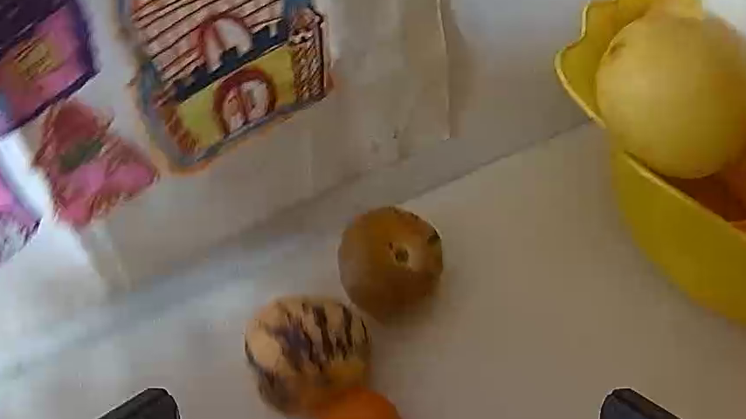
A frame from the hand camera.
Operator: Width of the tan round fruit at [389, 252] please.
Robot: 1.8 in
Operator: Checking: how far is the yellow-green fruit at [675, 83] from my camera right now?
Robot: 8.1 in
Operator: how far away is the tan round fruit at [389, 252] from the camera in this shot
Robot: 11.0 in
